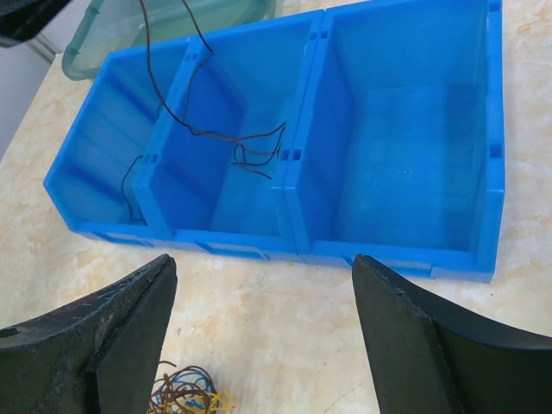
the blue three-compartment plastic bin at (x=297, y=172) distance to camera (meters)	0.295
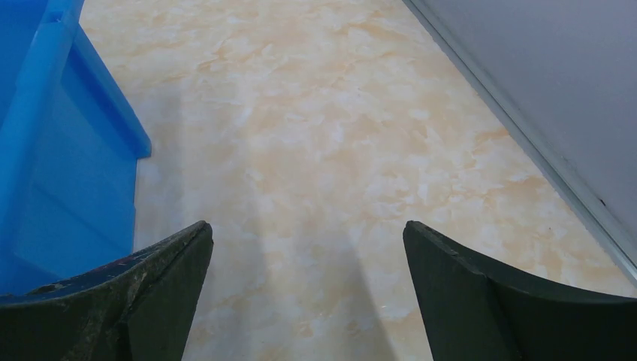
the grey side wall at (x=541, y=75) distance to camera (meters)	0.307
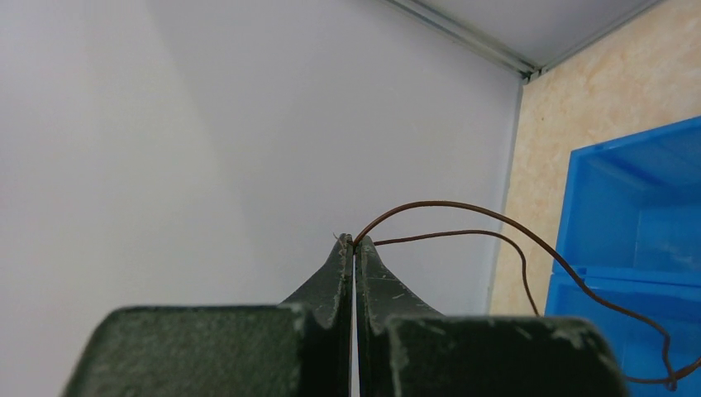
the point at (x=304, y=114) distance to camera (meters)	0.614
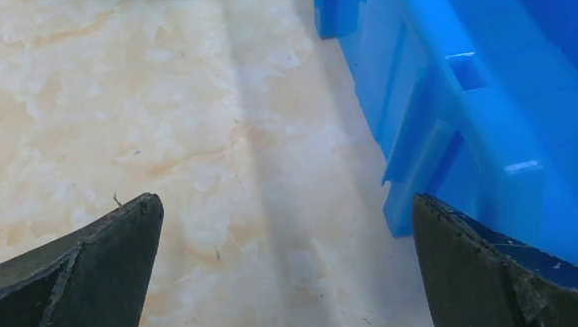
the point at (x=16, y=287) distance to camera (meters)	0.071
